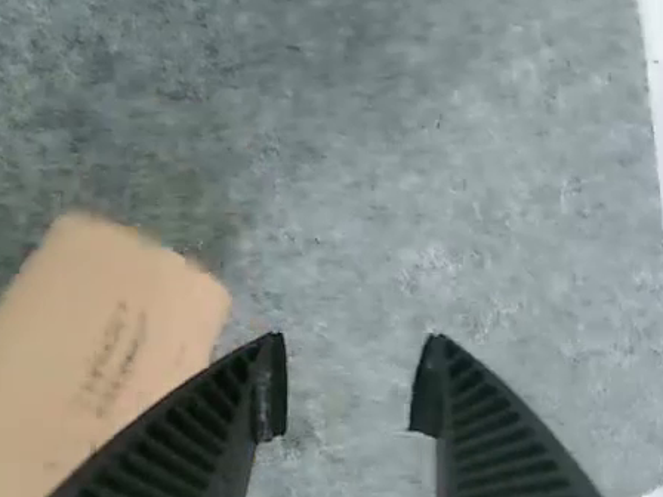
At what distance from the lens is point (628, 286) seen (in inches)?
12.17

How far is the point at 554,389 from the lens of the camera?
296mm

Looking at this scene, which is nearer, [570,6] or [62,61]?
[62,61]

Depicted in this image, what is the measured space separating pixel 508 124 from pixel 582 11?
6.1cm

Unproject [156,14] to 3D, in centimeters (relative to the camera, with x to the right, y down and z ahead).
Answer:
(-5.5, -7.4, 21.2)

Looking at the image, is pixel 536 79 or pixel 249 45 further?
pixel 536 79

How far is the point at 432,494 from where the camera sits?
0.28 metres

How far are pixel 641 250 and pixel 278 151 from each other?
184mm

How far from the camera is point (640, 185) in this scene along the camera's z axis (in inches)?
12.02

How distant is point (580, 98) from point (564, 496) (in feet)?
0.76

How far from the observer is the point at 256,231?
0.760 ft

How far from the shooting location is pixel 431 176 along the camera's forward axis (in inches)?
10.16

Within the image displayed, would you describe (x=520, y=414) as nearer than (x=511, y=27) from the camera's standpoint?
Yes

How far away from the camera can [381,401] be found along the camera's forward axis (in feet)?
0.85

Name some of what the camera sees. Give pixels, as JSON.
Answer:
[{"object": "tan paper cup", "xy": [59, 383]}]

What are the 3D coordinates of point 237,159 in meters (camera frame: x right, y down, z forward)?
(-0.032, -0.030, 0.226)

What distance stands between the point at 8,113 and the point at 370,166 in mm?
120

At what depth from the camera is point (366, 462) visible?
260 millimetres
